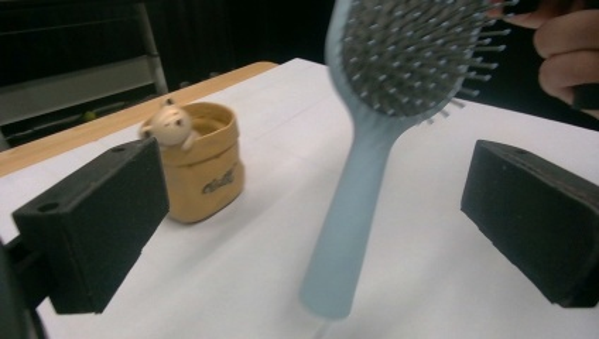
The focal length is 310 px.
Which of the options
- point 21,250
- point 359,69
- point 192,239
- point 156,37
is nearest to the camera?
point 21,250

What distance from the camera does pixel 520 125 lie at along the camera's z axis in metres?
0.426

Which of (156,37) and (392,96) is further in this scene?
(156,37)

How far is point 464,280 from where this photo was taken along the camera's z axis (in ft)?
0.733

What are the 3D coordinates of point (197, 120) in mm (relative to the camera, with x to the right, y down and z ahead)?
(-95, -45, 283)

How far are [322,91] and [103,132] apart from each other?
328 millimetres

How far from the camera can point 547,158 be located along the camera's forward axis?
35.5 cm

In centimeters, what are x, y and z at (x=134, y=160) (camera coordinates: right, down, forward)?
(-4.0, -0.2, 7.4)

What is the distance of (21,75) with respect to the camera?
1.310 m

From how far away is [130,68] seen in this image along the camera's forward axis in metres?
1.642

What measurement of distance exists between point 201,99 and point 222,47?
1.792 meters

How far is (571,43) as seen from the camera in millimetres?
157

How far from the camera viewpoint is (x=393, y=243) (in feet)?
0.822

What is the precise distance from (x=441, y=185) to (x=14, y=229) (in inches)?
15.35

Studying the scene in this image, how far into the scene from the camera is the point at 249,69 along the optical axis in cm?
64.7

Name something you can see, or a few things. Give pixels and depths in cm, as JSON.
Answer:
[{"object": "handle", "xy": [345, 233], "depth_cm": 15.5}]

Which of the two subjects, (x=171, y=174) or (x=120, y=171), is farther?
(x=171, y=174)

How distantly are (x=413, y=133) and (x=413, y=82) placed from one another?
0.276 metres
